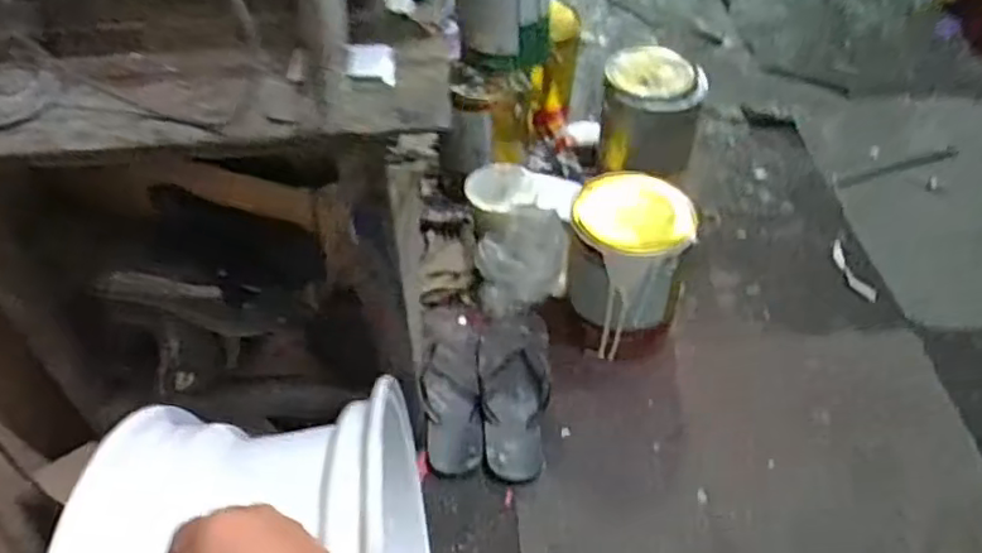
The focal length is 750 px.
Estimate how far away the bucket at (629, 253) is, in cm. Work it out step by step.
Opposite edges: (612, 171), (612, 360)
Real size ≈ 25.6 cm
Apparent size = 360 - 171 = 189 px
Depth = focal length × real size / apparent size = 750 × 25.6 / 189 = 101.6 cm
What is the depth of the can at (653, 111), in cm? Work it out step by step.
Opposite edges: (655, 45), (656, 176)
Real size ≈ 21.8 cm
Apparent size = √((656 - 655)² + (176 - 45)²) = 131 px
Depth = focal length × real size / apparent size = 750 × 21.8 / 131 = 124.8 cm
